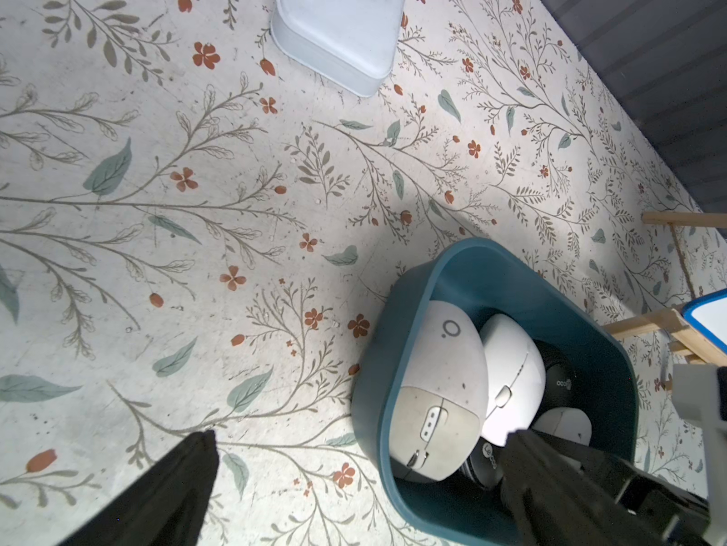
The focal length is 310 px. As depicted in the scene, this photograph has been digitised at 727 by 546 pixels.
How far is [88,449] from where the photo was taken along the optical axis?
152 mm

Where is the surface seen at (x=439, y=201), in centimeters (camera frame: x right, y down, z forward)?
(6.8, -5.9, 27.5)

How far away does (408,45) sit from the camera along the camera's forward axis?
274 mm

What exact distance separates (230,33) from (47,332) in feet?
0.651

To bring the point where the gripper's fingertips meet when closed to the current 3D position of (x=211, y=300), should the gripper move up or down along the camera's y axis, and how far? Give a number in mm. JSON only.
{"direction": "up", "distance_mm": 35}

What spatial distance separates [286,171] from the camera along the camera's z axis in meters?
0.212

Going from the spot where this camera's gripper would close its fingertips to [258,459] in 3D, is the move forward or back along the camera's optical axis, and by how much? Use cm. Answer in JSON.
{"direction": "forward", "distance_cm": 9.2}

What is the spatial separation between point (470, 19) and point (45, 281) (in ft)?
1.319

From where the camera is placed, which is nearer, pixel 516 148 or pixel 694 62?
pixel 516 148

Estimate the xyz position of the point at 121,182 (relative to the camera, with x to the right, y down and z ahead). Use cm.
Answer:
(-13.6, -4.7, 16.8)

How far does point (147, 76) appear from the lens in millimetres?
179

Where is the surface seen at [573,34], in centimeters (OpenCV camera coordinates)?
(29.1, -30.9, 43.1)

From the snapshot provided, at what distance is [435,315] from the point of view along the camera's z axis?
0.191 metres

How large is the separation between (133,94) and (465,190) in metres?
0.258

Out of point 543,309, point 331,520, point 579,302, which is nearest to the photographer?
point 331,520

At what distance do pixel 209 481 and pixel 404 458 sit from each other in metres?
0.126

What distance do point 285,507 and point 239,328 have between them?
0.110 meters

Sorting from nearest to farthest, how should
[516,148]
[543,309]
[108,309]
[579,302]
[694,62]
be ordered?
[108,309]
[543,309]
[516,148]
[579,302]
[694,62]

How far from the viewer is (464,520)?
19.2cm

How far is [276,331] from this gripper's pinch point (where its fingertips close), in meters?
0.118

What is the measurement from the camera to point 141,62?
0.584 feet

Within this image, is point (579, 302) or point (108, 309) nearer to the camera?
point (108, 309)

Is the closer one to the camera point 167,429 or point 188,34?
point 167,429

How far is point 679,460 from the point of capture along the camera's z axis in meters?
0.430

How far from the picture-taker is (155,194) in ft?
0.575

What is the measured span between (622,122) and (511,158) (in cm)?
25.9

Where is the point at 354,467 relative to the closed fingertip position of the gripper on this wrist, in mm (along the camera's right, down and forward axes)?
(-4, 78, 120)
